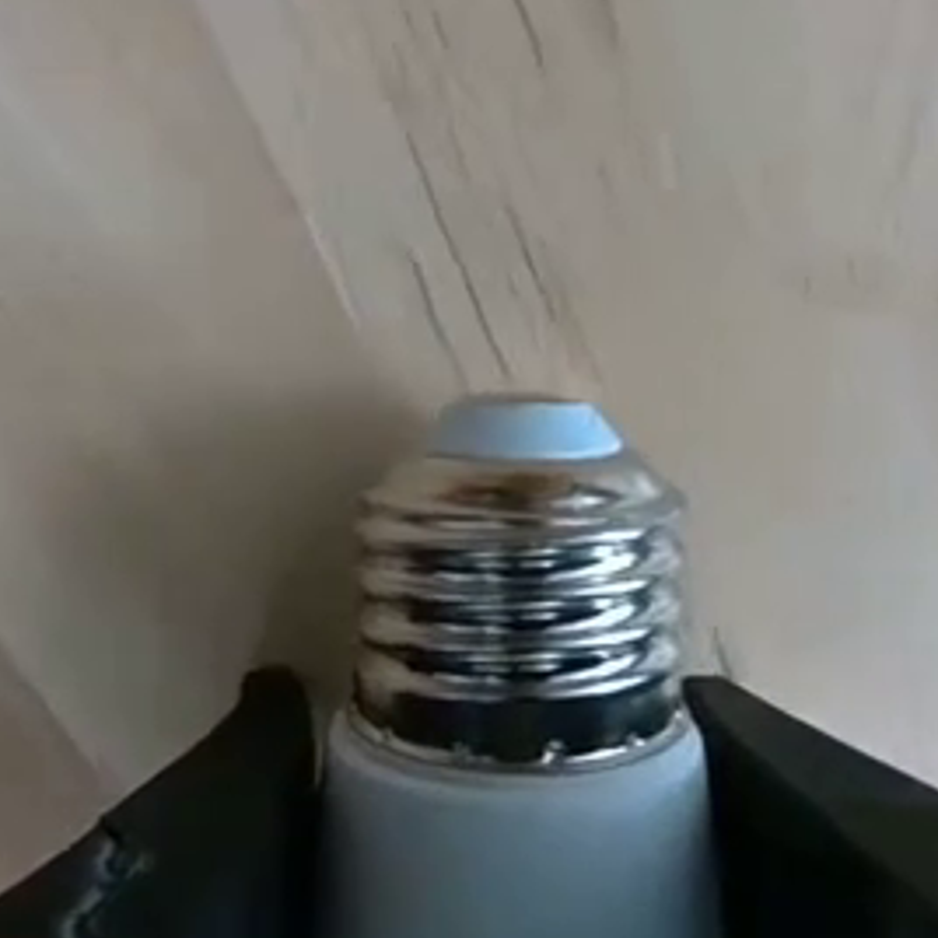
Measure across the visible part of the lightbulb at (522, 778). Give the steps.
True size ≈ 2.9 cm
Opposite edges: (327, 778), (708, 778)
Size in the image = 708 − 327 = 381 px
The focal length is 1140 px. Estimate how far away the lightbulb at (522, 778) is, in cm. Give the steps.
Depth = focal length × true size / size in the image = 1140 × 2.9 / 381 = 8.7 cm
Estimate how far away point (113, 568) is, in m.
0.10
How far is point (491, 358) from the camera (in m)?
0.10
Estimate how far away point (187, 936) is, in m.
0.06
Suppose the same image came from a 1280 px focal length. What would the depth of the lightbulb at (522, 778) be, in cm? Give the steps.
Depth = focal length × true size / size in the image = 1280 × 2.9 / 381 = 9.7 cm
